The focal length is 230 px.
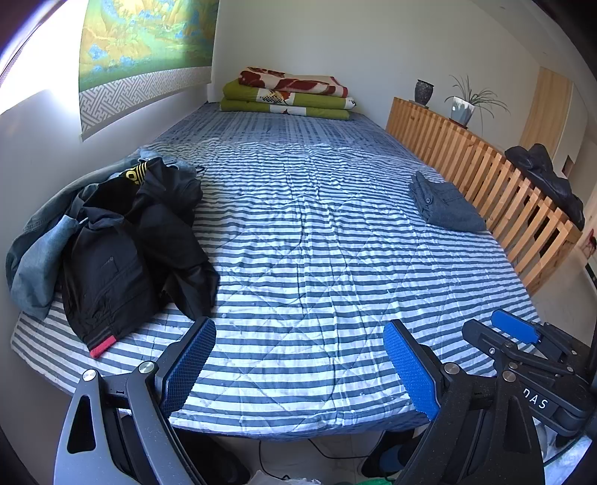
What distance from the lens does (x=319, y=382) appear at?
283mm

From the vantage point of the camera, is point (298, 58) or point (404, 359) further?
point (298, 58)

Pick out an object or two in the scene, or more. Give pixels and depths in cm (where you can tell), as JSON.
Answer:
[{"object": "black jacket", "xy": [545, 175]}, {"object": "striped quilt", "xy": [310, 243], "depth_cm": 48.5}, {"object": "slatted wooden rail", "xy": [485, 172], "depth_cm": 70.2}]

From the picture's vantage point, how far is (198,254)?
14.97 inches

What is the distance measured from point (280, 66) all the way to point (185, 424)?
2272 mm

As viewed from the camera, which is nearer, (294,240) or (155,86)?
(294,240)

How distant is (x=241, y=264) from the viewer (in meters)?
0.419

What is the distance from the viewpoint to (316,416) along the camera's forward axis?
0.247m

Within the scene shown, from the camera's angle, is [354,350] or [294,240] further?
[294,240]

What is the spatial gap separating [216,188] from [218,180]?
57 mm

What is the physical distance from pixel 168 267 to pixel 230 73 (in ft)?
6.806

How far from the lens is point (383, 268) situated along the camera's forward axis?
457 millimetres

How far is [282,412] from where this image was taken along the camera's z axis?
248mm

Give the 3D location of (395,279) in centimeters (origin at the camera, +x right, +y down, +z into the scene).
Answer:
(19.4, 4.6, 43.8)

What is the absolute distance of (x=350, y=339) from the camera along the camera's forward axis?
0.335m

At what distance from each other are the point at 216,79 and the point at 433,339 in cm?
234.3

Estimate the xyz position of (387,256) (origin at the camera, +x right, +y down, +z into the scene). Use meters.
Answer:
(0.193, 0.001, 0.483)

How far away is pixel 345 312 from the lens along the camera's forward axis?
1.220 ft
